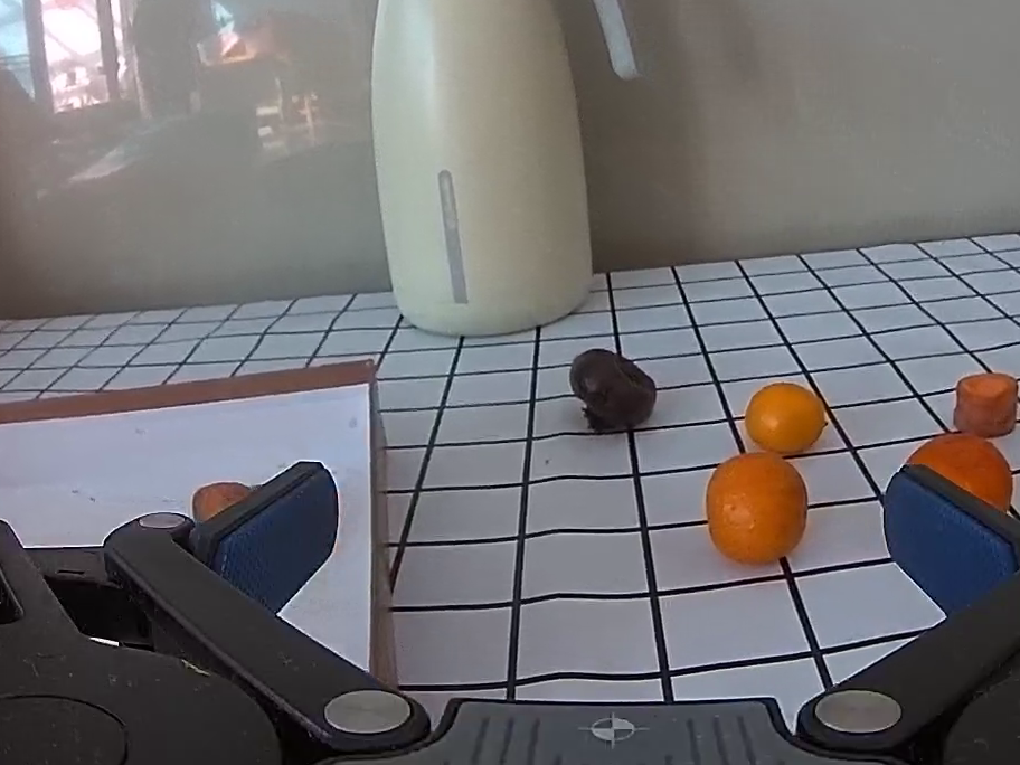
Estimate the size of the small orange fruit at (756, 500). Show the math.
Actual size ~ 3.9 cm
Opposite edges: (756, 452), (756, 564)
Size in pixels = 564 - 452 = 112 px
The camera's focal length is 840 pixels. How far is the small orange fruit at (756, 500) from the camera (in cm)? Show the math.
Depth = focal length * actual size / size in pixels = 840 * 3.9 / 112 = 29.2 cm
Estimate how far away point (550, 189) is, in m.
0.509
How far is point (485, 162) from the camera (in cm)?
48.2
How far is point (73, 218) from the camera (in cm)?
62.3
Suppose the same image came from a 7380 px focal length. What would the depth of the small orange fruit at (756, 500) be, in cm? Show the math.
Depth = focal length * actual size / size in pixels = 7380 * 3.9 / 112 = 257.0 cm
